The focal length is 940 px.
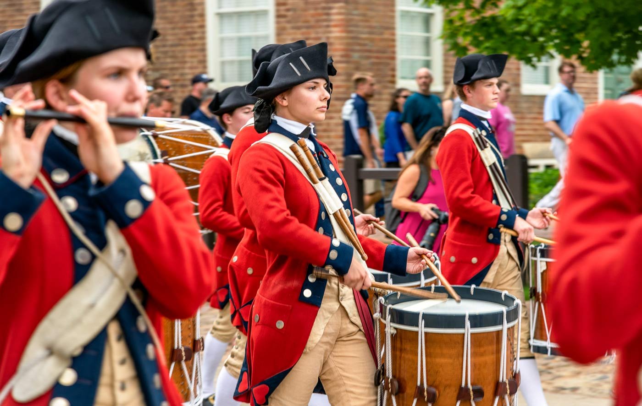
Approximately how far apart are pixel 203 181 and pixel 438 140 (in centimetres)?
199

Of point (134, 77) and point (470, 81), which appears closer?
point (134, 77)

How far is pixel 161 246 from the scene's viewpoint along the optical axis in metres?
2.06

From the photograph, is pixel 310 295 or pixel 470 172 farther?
pixel 470 172

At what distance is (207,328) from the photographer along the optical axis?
25.8ft

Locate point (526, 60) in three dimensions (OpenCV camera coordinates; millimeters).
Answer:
(2154, -1502, 9852)

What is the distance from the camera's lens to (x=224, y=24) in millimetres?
14969

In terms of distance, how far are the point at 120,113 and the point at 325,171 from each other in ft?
6.12

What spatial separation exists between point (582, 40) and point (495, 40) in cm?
90

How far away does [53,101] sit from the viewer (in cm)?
217

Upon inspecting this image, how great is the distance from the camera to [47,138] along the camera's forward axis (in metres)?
2.15

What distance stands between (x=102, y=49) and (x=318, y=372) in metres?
2.06

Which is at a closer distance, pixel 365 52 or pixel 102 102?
pixel 102 102

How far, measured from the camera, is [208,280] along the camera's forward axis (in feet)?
7.18

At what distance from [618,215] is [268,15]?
13158 millimetres

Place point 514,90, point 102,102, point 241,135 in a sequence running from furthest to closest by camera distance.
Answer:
point 514,90, point 241,135, point 102,102

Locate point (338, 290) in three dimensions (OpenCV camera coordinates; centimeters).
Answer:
(7, 36, 386)

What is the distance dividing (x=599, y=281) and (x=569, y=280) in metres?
0.06

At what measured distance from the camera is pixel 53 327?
2080 mm

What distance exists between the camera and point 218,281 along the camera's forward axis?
19.2 ft

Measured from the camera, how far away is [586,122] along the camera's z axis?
1.73 metres

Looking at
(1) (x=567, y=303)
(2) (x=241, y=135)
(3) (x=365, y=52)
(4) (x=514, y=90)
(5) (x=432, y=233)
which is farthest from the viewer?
(4) (x=514, y=90)

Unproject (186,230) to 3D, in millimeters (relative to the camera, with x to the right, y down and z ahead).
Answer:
(-310, 65, 2172)
